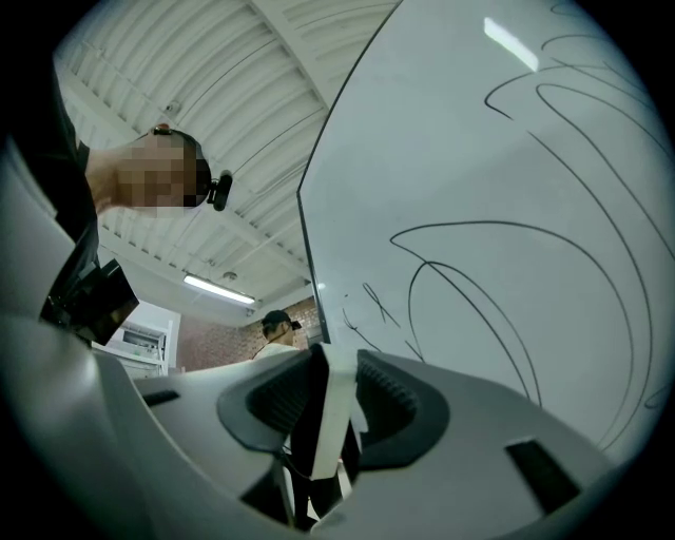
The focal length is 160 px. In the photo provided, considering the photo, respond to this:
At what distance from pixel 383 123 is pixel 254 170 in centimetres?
170.4

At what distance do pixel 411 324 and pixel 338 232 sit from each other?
6.74 inches

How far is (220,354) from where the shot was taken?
3442mm

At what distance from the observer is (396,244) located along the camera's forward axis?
146mm

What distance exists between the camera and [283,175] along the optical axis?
4.940 ft

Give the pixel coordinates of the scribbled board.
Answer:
(506, 212)

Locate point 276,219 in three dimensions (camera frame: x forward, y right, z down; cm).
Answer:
(195.1, -76.9, -63.0)

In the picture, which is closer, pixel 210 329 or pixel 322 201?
pixel 322 201

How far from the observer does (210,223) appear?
5.442ft

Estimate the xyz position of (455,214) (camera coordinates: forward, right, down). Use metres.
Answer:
(0.097, 0.087, -0.039)

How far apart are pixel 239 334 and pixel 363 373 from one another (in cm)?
444.1

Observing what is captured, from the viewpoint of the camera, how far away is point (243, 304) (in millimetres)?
3351

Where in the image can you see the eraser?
(325, 423)

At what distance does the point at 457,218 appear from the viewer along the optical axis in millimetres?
95

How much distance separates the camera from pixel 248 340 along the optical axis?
3.242m

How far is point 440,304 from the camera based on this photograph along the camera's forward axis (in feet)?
0.341

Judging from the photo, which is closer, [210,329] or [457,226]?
[457,226]

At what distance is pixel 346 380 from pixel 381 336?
7.1 centimetres

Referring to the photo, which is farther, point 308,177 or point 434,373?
point 308,177
